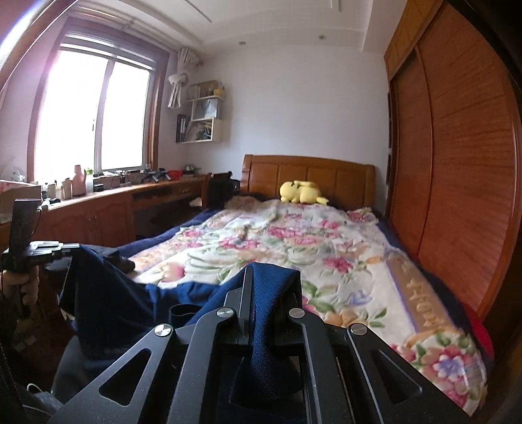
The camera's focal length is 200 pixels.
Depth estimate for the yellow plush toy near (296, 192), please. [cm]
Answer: 183.1
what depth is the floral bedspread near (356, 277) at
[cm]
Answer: 81.4
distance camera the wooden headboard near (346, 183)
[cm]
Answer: 187.6
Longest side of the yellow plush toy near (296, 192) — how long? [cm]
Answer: 38.4
